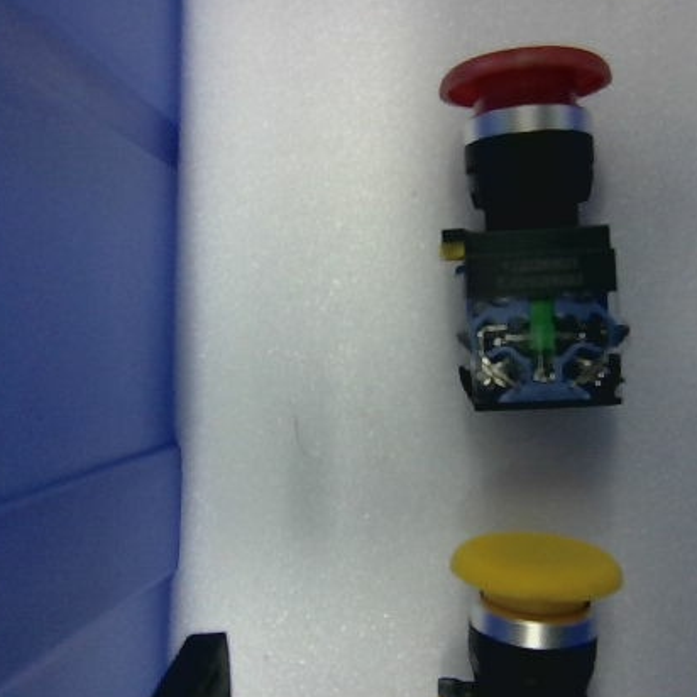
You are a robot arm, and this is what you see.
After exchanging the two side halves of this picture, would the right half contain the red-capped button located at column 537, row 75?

no

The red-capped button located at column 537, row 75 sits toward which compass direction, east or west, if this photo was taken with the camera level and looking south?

west

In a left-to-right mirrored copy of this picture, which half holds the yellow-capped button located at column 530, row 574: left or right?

left

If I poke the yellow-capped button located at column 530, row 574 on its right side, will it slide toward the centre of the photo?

yes

